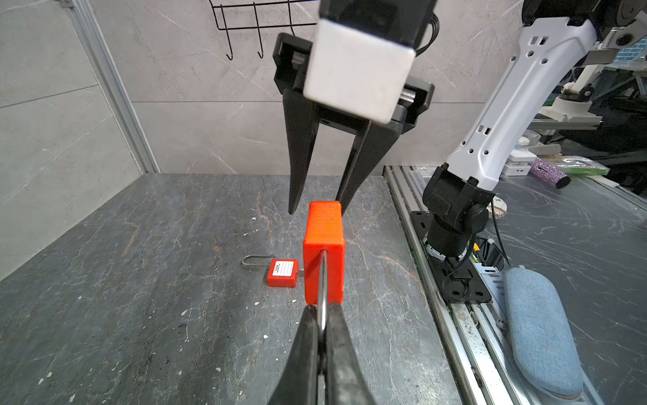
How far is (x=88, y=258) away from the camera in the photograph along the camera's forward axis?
418 mm

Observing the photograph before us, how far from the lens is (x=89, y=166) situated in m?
0.542

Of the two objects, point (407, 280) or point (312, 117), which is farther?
point (407, 280)

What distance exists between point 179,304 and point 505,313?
1.583 ft

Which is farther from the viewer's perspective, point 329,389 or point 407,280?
point 407,280

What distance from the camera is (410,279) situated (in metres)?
0.376

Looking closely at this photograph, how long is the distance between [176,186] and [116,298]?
12.49 inches

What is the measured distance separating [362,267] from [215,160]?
0.556 m

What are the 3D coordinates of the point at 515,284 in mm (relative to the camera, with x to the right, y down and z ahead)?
(283, 127, 333)

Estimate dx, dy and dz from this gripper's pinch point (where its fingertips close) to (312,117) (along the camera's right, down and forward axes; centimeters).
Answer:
(-0.6, -9.2, 4.2)

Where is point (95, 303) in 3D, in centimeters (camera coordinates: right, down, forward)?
(-34.9, 16.0, 34.8)

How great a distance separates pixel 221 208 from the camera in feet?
1.751

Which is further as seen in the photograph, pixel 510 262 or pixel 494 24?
pixel 494 24

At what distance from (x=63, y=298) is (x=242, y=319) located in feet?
0.958

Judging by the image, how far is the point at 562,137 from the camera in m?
1.193

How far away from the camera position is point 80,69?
0.519 meters

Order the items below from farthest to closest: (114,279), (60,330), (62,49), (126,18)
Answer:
(126,18) > (62,49) > (114,279) > (60,330)

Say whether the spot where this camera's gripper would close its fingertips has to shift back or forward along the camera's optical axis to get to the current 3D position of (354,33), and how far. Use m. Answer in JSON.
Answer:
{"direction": "back", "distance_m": 0.030}

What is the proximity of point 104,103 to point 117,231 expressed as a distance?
32.7 centimetres

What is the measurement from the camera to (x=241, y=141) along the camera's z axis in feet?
2.226

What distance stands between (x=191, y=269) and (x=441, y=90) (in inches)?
26.94

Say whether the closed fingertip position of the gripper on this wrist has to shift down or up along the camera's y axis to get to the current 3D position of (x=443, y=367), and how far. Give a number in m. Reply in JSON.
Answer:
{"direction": "down", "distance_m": 0.151}

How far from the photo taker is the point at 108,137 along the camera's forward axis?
585 mm

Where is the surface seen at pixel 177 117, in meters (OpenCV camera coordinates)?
(-0.413, -0.195, 0.642)

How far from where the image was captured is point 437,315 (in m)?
0.335

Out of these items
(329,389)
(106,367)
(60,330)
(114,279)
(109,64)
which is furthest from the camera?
(109,64)

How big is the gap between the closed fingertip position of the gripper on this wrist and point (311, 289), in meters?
0.023
